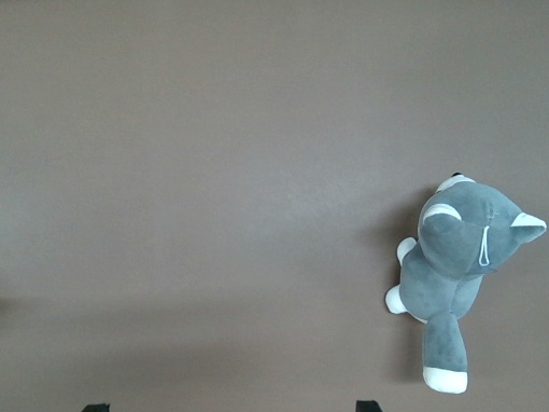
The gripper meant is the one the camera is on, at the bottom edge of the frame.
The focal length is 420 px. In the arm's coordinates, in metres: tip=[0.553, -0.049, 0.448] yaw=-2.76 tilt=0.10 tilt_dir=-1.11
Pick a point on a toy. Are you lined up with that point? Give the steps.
Toy: pixel (472, 228)
Where the gripper would land: (253, 291)
Error right in the picture: about 0.249 m
Error up in the picture: about 0.083 m
Picture right, in the arm's axes = (cos(yaw), sin(yaw)) = (cos(-2.76), sin(-2.76)) = (-0.928, -0.372)
Picture up, in the arm's axes = (-sin(yaw), cos(yaw)) = (0.372, -0.928)
Move = error right * picture right + error up * picture up = 0.249 * (-0.928, -0.372) + 0.083 * (0.372, -0.928) = (-0.200, -0.170) m
Goal = tip + move = (0.553, -0.049) + (-0.200, -0.170) = (0.353, -0.219) m
Distance to move = sqrt((-0.200)^2 + (-0.170)^2) = 0.262 m
Lined up (within 0.02 m)? 0.262 >= 0.02, so no
